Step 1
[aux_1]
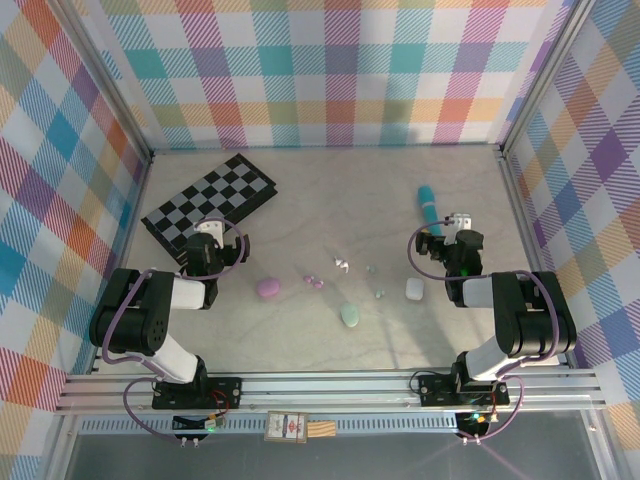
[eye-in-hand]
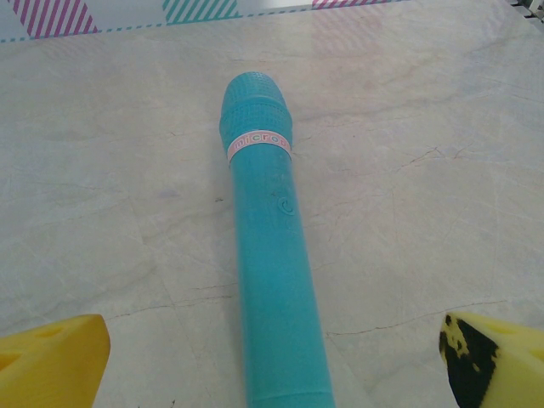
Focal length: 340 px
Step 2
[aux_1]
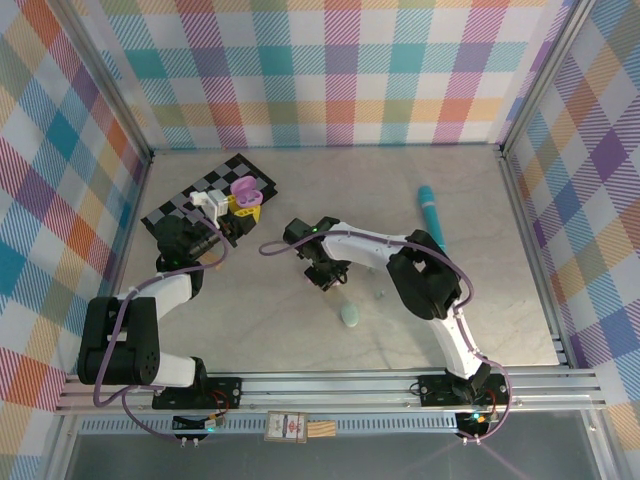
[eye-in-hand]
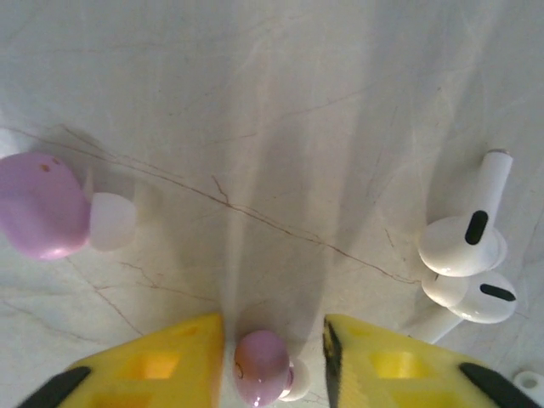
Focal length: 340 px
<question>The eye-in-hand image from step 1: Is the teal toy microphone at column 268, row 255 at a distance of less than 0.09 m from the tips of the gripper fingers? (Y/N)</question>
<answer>Y</answer>
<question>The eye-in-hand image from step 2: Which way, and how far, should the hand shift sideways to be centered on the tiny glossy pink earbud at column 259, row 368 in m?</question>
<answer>Just about 0.004 m left.</answer>
